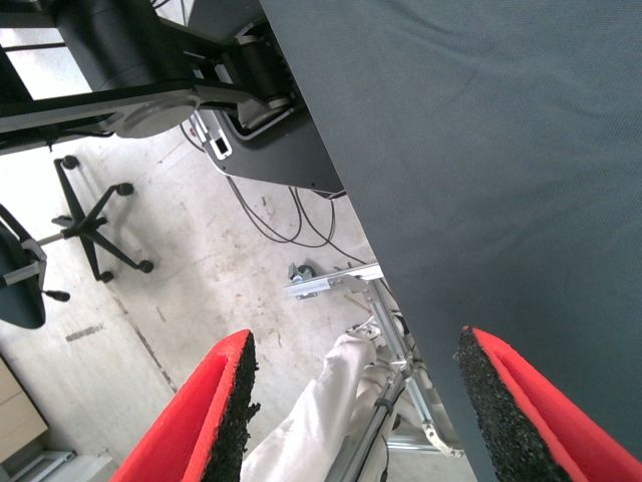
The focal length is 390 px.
Query: Hey, which is nearer the camera, the point at (x=464, y=426) or the point at (x=475, y=32)? Tell me briefly.
Result: The nearer one is the point at (x=475, y=32).
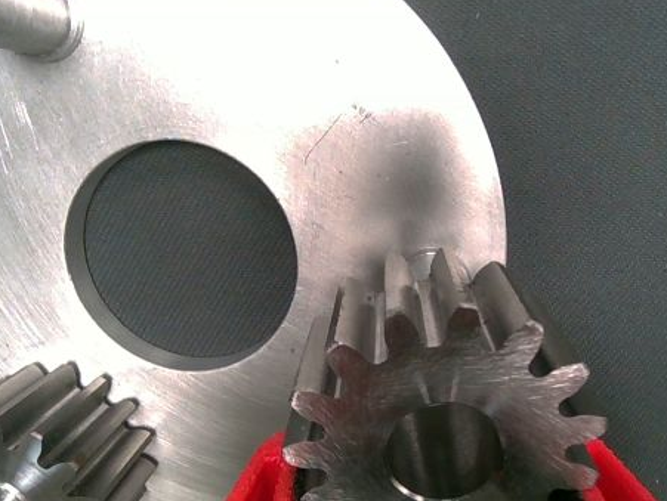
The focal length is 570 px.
Query: Hey, which is nearer the camera, the point at (x=317, y=152) or the point at (x=405, y=349)? Tell me briefly.
Result: The nearer one is the point at (x=405, y=349).
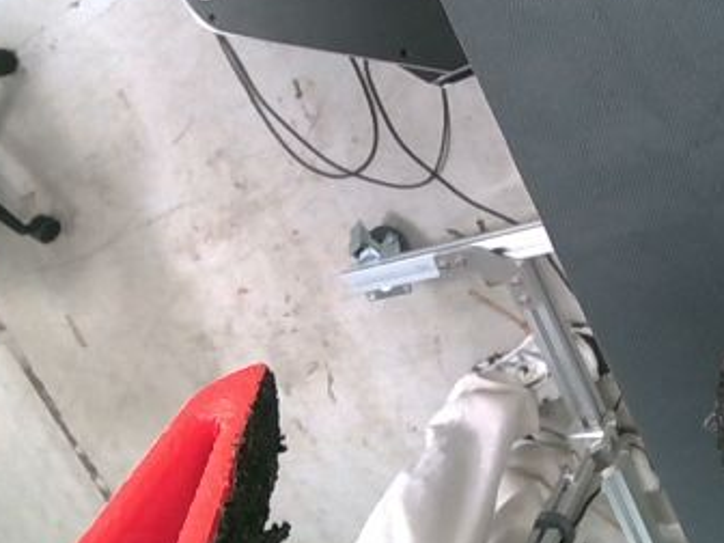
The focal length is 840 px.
Query: Hey, which is nearer the camera, the point at (x=365, y=304) or the point at (x=356, y=31)? Tell me briefly.
Result: The nearer one is the point at (x=356, y=31).
